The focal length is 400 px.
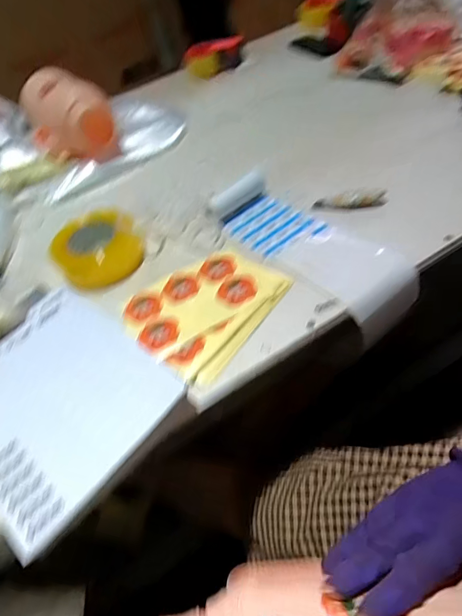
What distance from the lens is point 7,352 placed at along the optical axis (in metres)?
0.509

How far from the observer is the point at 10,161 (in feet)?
2.939

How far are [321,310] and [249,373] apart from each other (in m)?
0.127

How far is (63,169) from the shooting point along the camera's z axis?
842mm

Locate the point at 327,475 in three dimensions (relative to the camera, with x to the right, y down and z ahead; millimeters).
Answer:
(129, 224, 535)

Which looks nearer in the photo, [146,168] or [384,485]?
[384,485]

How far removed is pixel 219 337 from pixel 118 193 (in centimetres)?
44.2

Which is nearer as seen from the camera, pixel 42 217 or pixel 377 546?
pixel 377 546

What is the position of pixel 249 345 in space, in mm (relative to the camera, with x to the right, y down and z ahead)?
(23, 46, 493)

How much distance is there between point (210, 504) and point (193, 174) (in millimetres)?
633

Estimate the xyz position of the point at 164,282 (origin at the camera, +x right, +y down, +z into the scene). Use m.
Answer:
(-0.095, -0.036, 0.574)

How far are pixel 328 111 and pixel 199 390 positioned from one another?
0.769 meters

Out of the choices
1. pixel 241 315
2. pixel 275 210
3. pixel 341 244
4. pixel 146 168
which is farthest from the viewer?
pixel 146 168

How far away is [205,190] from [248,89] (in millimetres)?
461

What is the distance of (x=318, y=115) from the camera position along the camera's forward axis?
3.140 ft

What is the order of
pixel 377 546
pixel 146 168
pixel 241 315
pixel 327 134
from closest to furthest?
pixel 377 546
pixel 241 315
pixel 146 168
pixel 327 134

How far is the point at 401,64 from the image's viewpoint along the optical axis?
0.867 m

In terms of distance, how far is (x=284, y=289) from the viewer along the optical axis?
546 mm

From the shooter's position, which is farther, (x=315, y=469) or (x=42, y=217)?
(x=42, y=217)

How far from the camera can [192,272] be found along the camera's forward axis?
0.588m

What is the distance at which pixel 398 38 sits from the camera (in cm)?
92.3

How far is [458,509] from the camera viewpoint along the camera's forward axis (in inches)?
11.70

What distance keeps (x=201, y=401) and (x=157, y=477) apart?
415 millimetres
